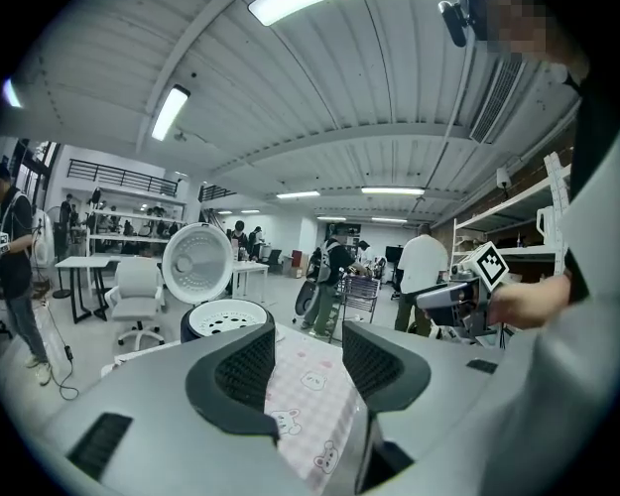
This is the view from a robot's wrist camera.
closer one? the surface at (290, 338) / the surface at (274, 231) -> the surface at (290, 338)
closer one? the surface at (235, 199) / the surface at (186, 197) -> the surface at (186, 197)
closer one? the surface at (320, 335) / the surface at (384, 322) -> the surface at (320, 335)
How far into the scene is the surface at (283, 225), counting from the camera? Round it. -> 17 feet
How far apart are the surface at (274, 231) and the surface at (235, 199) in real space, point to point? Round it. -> 6 feet
